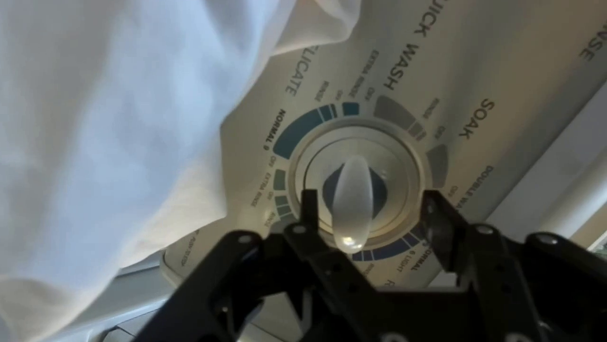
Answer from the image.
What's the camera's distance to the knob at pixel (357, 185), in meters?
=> From the viewpoint of this photo, the knob at pixel (357, 185) is 0.162 m away.
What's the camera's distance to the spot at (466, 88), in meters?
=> From the viewpoint of this photo, the spot at (466, 88) is 0.153 m away.
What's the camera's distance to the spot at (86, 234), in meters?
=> From the viewpoint of this photo, the spot at (86, 234) is 0.065 m away.
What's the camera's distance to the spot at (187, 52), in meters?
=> From the viewpoint of this photo, the spot at (187, 52) is 0.071 m away.
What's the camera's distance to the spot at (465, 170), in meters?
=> From the viewpoint of this photo, the spot at (465, 170) is 0.167 m away.
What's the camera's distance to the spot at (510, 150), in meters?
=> From the viewpoint of this photo, the spot at (510, 150) is 0.161 m away.
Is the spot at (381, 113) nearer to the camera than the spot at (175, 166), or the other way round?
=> The spot at (175, 166) and the spot at (381, 113) differ in depth, and the closer of them is the spot at (175, 166).
